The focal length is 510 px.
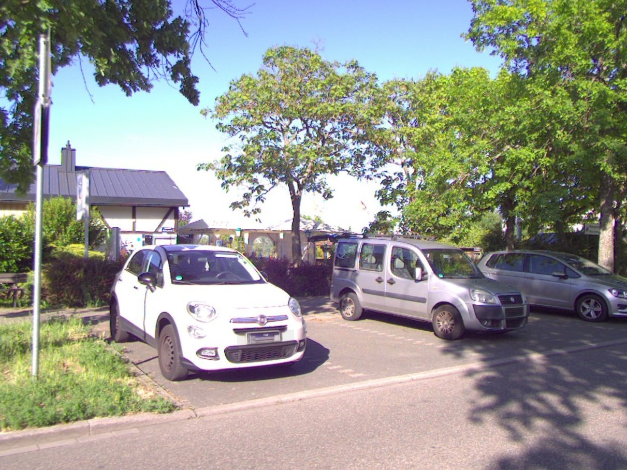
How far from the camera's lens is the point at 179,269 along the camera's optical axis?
28.3 feet

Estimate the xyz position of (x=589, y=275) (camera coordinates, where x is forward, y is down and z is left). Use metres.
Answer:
(12.66, 0.90, -6.36)

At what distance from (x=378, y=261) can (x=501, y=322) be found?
3195mm

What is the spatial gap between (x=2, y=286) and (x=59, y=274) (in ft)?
5.94

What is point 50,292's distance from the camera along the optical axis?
10893mm

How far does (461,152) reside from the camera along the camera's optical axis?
13.3 metres

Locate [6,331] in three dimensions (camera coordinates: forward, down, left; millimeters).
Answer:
(7559, 1461, 4844)

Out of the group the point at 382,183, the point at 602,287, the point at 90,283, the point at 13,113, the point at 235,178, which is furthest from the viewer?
the point at 382,183

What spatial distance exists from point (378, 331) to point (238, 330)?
432 centimetres

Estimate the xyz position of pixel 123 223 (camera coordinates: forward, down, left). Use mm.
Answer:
(18751, -432, 7244)

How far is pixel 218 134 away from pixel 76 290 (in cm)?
1111

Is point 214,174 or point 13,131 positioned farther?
point 214,174

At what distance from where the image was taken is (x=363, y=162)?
19.1m

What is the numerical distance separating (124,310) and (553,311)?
34.1ft

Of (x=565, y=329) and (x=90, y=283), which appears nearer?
(x=565, y=329)

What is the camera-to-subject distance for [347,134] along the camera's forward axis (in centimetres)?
2060

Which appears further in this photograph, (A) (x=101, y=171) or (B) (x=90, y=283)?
(A) (x=101, y=171)

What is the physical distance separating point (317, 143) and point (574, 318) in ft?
31.7

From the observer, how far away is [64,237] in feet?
50.3

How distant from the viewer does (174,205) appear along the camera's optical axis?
19717mm

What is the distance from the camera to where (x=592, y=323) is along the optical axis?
11385 mm

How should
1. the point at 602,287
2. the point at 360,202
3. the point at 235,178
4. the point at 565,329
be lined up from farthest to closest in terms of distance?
the point at 360,202 > the point at 235,178 > the point at 602,287 > the point at 565,329

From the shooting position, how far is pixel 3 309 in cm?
1020
